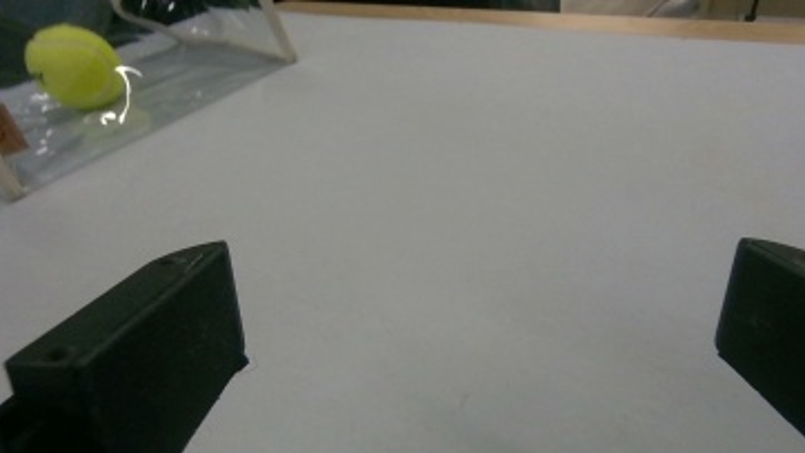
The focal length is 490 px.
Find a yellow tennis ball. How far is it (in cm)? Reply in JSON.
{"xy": [78, 63], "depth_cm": 39.8}
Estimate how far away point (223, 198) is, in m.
0.285
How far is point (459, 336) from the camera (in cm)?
18.4
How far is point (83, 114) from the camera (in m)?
0.428
